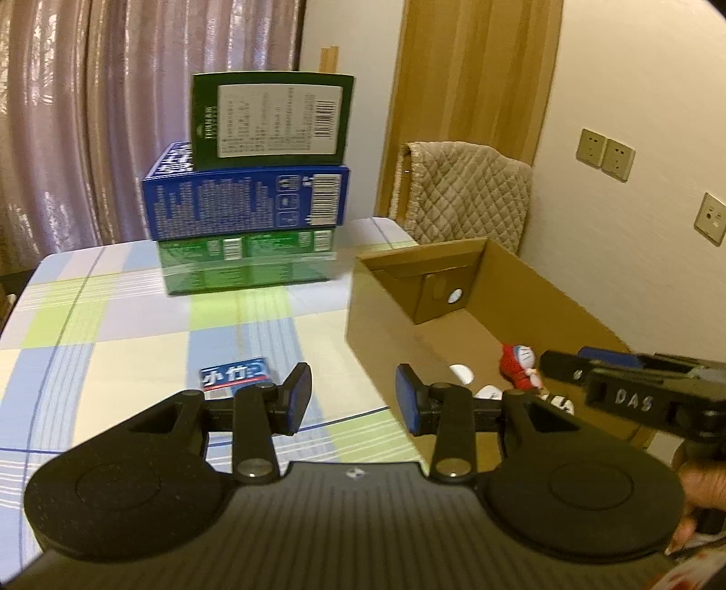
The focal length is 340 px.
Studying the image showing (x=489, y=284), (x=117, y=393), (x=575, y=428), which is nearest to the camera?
(x=575, y=428)

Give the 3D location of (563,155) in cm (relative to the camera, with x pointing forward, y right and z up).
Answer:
(75.5, 57.3, 36.5)

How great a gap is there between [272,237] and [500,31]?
71.3cm

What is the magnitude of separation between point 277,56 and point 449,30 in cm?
86.0

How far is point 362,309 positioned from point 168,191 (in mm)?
284

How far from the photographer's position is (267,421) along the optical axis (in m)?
0.078

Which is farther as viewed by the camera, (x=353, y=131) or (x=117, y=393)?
(x=353, y=131)

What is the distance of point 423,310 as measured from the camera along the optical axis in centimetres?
46.4

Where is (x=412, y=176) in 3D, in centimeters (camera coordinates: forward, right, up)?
(66.1, 11.6, 22.9)

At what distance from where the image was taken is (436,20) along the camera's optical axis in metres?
0.521

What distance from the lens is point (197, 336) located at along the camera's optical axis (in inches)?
16.02

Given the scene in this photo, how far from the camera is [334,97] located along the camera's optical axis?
0.375 m

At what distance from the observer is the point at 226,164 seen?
1.256 feet

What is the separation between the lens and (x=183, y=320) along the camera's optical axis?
0.426 metres

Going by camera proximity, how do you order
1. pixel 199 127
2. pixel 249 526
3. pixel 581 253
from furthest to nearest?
pixel 581 253 > pixel 199 127 > pixel 249 526

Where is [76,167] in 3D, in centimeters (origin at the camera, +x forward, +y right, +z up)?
(98.4, -116.3, 50.5)

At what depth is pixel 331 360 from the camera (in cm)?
41.0

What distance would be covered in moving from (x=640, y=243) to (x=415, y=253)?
649 mm

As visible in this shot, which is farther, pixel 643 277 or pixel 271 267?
pixel 643 277

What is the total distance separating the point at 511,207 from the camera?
0.809 metres

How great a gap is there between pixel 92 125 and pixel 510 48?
1415 mm

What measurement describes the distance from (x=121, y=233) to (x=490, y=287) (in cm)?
146.6

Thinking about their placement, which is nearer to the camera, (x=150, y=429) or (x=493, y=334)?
(x=150, y=429)
